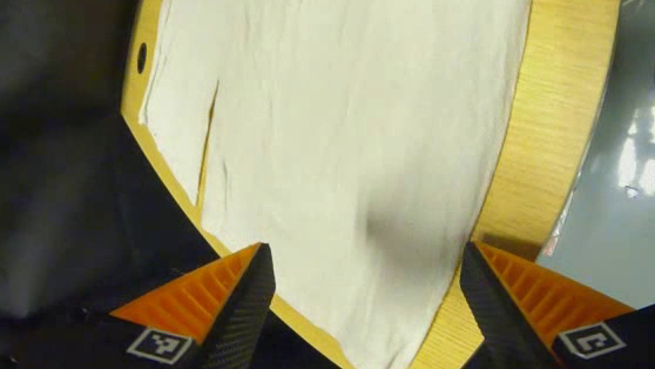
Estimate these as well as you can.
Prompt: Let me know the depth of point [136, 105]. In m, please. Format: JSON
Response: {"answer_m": 0.535}

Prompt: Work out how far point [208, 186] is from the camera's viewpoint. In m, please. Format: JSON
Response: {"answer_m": 0.324}

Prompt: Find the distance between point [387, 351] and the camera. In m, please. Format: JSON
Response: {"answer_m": 0.197}

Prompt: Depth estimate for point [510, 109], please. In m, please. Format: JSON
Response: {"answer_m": 0.129}

